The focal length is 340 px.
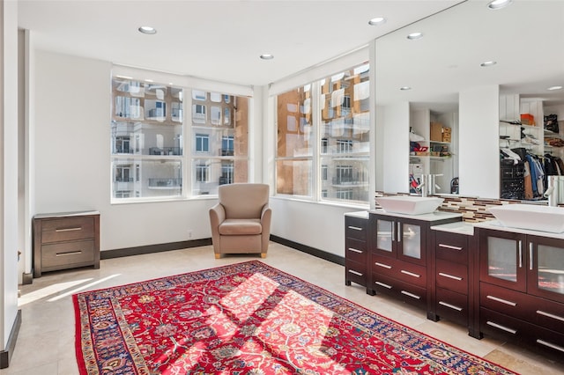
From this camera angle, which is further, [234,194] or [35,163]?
[234,194]

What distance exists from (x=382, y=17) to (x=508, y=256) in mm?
2324

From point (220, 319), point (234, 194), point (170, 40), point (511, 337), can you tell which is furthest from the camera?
point (234, 194)

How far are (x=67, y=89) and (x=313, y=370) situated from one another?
4.37 meters

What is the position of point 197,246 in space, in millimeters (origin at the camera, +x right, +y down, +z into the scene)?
(-1334, 943, 5316)

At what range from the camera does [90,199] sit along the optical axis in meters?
4.46

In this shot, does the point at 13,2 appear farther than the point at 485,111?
No

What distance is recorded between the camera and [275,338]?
241 cm

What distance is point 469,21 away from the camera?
2836 mm

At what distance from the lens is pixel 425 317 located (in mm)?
2754

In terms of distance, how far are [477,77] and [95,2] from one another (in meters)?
3.33

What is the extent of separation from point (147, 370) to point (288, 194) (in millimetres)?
3851

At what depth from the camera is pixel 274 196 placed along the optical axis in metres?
5.78

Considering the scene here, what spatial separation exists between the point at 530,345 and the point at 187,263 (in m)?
3.60

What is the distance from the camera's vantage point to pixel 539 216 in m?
2.09

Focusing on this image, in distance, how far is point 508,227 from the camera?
228 centimetres

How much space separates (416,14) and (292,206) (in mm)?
3056

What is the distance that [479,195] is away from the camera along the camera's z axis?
2.85 metres

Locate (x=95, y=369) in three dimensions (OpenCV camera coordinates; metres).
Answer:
(-1.13, 1.10, 2.04)

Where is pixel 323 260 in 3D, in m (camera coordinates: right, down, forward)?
(0.57, 0.98, 4.54)

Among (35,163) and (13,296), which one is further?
(35,163)

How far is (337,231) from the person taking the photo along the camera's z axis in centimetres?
437

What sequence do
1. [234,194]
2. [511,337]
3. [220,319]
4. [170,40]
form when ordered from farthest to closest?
[234,194] → [170,40] → [220,319] → [511,337]
